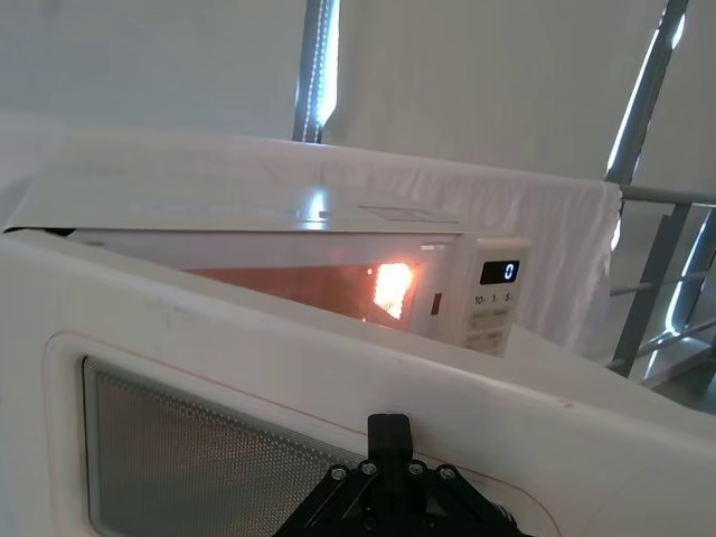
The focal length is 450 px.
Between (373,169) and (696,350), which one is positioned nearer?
(373,169)

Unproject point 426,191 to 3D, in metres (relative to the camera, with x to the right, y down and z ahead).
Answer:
(0.121, -0.143, 0.831)

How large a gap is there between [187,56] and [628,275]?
168.1cm

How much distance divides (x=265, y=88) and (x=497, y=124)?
68.7 centimetres

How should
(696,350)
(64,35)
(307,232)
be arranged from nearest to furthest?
1. (307,232)
2. (64,35)
3. (696,350)

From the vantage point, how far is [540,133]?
53.56 inches

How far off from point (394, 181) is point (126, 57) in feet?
1.560

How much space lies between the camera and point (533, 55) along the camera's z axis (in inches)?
48.28

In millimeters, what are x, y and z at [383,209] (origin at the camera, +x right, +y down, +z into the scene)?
(23, -64, 482)

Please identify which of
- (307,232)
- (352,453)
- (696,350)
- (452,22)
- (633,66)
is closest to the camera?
(352,453)

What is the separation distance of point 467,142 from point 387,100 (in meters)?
0.296

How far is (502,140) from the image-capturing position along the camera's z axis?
126.9 cm

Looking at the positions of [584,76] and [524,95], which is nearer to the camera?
[524,95]

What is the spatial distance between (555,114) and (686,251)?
1.496 metres

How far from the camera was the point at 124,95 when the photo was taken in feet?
2.345

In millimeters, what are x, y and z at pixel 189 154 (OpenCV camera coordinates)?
(-224, -148, 574)

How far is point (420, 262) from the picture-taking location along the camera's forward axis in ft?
1.342

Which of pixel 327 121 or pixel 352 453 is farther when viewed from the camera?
pixel 327 121

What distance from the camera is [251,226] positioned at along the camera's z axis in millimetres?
318

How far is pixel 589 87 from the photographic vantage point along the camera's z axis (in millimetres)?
1436

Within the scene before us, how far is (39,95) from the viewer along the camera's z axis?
651 millimetres

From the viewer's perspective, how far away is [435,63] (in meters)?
1.038

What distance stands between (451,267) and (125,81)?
0.626 meters
